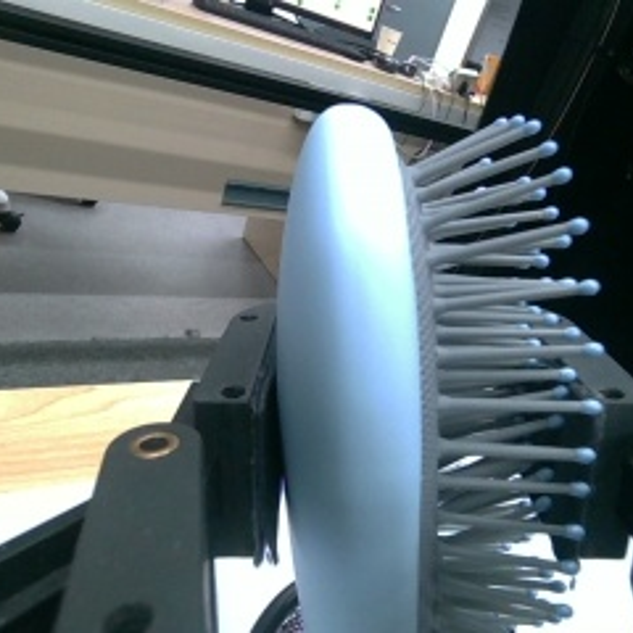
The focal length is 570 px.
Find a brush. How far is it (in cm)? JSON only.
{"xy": [425, 375], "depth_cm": 7.5}
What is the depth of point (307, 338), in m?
0.08
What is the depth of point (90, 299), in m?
1.50
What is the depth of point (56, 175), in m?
1.21
